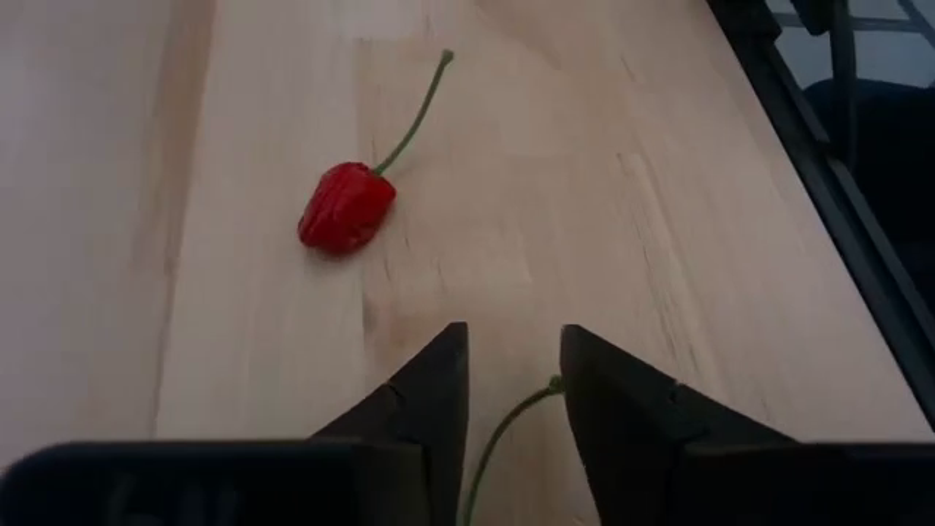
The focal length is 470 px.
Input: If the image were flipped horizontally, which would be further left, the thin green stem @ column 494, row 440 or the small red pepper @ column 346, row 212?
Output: The thin green stem.
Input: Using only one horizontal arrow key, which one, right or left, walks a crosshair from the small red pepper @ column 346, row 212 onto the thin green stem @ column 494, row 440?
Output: Right.
